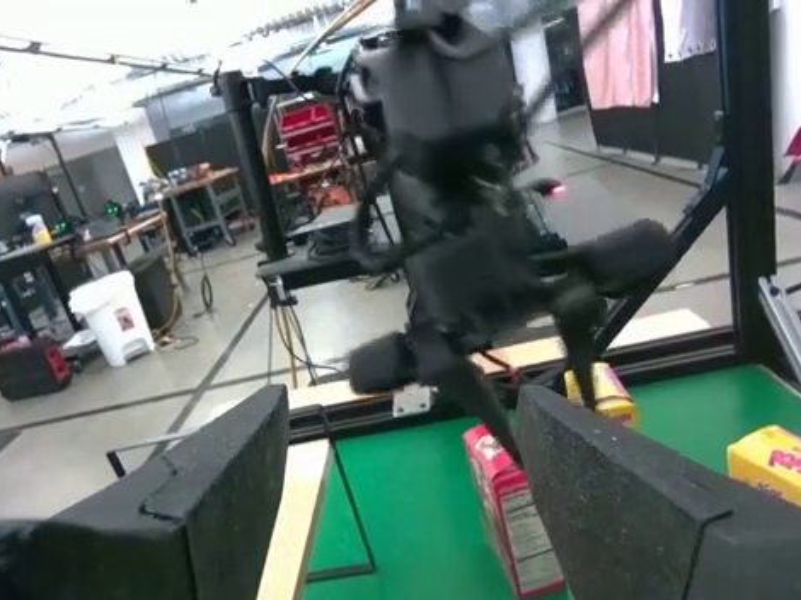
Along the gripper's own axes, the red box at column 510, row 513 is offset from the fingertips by 107 mm right, 229 mm down and 241 mm forward.
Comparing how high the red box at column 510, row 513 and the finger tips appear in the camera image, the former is lower.
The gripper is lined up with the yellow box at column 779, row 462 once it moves 254 mm right and 149 mm down.
